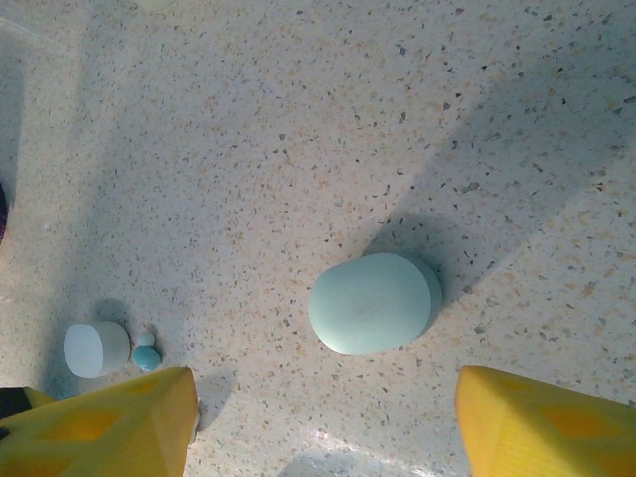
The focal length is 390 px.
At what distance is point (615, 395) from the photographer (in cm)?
14.0

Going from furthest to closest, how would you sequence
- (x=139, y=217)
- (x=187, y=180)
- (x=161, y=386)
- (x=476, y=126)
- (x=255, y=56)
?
(x=139, y=217) → (x=187, y=180) → (x=255, y=56) → (x=476, y=126) → (x=161, y=386)

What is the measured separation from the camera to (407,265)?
0.16m

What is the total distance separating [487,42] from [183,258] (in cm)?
21.8

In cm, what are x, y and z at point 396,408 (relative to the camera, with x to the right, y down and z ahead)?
(3.6, 7.9, 18.5)

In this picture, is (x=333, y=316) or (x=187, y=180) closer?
(x=333, y=316)

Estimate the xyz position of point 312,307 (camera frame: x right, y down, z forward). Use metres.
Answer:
(-0.003, 0.030, 0.182)

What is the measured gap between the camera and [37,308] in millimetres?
389

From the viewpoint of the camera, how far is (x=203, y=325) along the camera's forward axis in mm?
257

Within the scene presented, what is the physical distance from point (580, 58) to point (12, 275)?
0.53 m

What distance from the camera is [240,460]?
0.780 feet

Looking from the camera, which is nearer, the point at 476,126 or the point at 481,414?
the point at 481,414

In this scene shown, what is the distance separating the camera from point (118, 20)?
31.5 centimetres

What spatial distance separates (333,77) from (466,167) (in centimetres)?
8.7

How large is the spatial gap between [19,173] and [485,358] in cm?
48.3

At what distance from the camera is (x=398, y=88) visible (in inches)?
7.29

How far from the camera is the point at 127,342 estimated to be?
298mm
